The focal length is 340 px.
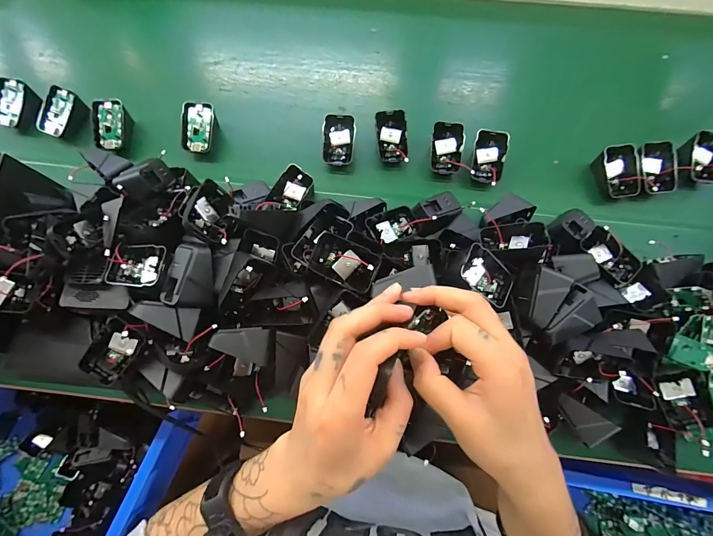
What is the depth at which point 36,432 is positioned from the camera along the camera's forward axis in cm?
64.5

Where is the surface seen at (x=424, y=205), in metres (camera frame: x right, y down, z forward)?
(0.087, -0.080, 0.427)

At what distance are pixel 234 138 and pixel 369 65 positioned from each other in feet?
0.82

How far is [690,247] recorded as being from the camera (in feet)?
1.44

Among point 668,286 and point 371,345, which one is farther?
point 668,286

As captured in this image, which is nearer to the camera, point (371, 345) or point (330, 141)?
point (371, 345)

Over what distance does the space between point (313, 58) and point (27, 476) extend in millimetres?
948

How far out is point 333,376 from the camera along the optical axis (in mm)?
207

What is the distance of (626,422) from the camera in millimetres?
375

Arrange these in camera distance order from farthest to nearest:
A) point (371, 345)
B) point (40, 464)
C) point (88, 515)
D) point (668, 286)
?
point (40, 464) > point (88, 515) > point (668, 286) > point (371, 345)

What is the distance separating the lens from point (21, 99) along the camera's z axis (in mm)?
501

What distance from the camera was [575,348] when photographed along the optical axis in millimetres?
347

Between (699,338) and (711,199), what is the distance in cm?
24.0

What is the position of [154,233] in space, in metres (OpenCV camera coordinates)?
(-0.219, -0.037, 0.364)

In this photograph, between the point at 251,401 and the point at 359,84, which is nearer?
the point at 251,401

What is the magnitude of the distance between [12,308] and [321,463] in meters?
0.41

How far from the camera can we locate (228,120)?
1.706ft

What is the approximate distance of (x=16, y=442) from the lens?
0.68 m

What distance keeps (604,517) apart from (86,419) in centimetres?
93.3

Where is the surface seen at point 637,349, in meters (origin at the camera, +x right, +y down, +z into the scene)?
(0.299, 0.087, 0.357)

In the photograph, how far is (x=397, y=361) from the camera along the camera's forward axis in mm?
244

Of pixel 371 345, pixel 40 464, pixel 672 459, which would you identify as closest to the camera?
pixel 371 345

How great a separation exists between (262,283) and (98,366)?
20.0cm
